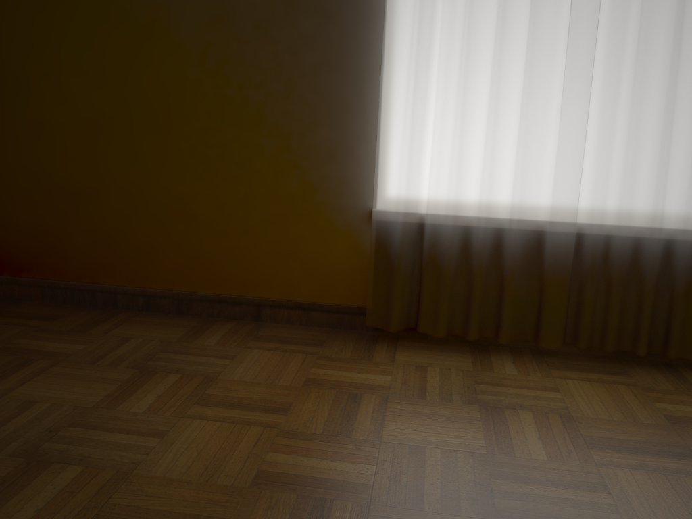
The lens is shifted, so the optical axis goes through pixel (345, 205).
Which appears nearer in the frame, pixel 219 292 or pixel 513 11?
pixel 513 11

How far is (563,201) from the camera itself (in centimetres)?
204

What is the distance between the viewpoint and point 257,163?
2295 mm

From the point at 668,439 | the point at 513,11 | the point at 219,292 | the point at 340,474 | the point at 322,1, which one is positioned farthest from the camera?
the point at 219,292

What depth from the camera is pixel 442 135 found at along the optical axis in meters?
2.09

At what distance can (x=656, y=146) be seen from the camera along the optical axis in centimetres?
200

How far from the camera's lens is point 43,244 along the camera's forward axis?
2469mm

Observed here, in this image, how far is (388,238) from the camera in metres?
2.17

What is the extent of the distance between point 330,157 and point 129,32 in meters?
0.92

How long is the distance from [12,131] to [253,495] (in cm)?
189

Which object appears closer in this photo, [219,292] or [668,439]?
[668,439]

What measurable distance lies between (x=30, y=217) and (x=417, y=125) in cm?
163

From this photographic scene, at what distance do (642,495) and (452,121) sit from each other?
1.24m

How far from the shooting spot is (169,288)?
241cm

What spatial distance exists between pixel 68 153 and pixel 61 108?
0.60 ft

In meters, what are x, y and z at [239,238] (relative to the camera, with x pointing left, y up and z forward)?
(0.42, -0.13, 2.34)

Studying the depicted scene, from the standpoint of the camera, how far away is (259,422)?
156cm

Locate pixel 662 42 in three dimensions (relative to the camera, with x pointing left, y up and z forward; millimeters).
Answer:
(-1047, 539, 1974)

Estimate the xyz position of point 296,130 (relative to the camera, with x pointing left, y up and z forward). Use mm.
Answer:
(188, 286, 2259)

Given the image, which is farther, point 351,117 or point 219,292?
point 219,292

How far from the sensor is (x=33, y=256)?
248 centimetres

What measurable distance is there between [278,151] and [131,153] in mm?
600

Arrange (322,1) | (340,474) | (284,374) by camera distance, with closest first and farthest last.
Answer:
1. (340,474)
2. (284,374)
3. (322,1)
